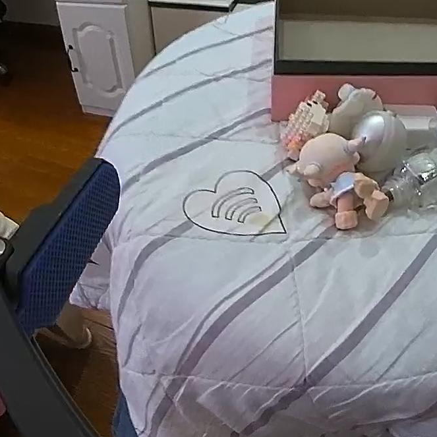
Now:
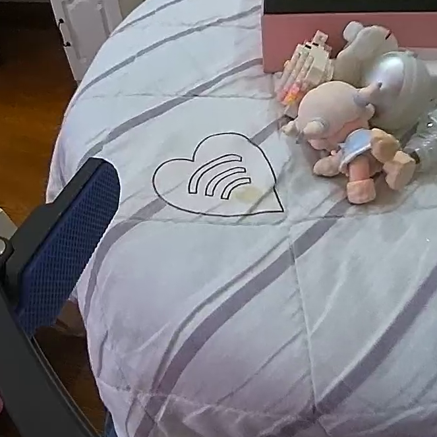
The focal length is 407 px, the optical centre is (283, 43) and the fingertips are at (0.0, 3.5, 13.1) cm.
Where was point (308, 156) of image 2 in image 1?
[306, 191]
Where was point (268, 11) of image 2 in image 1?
[277, 72]
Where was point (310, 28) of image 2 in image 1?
[312, 88]
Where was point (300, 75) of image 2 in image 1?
[302, 127]
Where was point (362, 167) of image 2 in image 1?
[347, 201]
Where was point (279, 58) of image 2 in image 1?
[285, 112]
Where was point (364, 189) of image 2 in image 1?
[348, 218]
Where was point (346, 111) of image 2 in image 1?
[337, 157]
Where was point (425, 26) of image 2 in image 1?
[408, 87]
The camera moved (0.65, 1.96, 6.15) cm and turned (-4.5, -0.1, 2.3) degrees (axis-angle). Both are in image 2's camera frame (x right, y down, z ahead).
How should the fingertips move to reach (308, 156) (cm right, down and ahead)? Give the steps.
In image 1: (306, 191)
Lens distortion: small
Without the rotation = (306, 191) rotated by (4.5, 0.1, -2.3) degrees = (311, 155)
Parallax in x = 311 − 308 = 3 px, too small to triangulate
Depth by eye ≈ 22.0 cm
Right of the camera ≈ 1.4 cm
Down from the camera ≈ 6.3 cm
From the fingertips = (right, down, depth) − fingertips = (1.4, 6.3, 22.0) − (0.0, 3.5, 13.1) = (1.4, 2.8, 8.9) cm
Between the fingers? no
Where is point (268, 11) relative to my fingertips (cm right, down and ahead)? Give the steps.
In image 1: (277, 72)
Lens distortion: small
Without the rotation = (277, 72) rotated by (4.5, 0.1, -2.3) degrees = (278, 40)
Parallax in y = 40 − 11 = 29 px
Pixels from centre = 40 − 43 = -3 px
Depth = (focal length × move down − pixels from centre × move ahead) ÷ parallax = (407 × 1.96 − (-3) × 6.15) ÷ 29 = (797.72 − (-18.45)) ÷ 29 = 816.17 ÷ 29 = 28.1 cm
Right of the camera = (x − centre x) × depth ÷ focal length = (268 − 283) × 28.1 ÷ 407 = -1.0 cm
Down from the camera = (y − centre y) × depth ÷ focal length = (11 − 43) × 28.1 ÷ 407 = -2.2 cm
From the fingertips = (right, down, depth) − fingertips = (-1.0, -2.2, 28.1) − (0.0, 3.5, 13.1) = (-1.0, -5.7, 15.0) cm
Between the fingers? no
